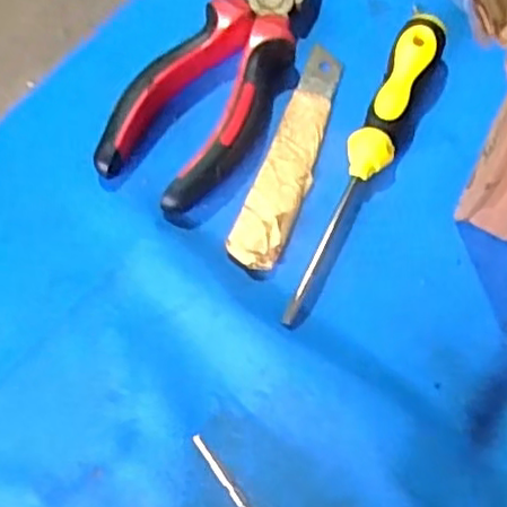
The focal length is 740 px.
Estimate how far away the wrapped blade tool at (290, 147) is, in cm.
33.0
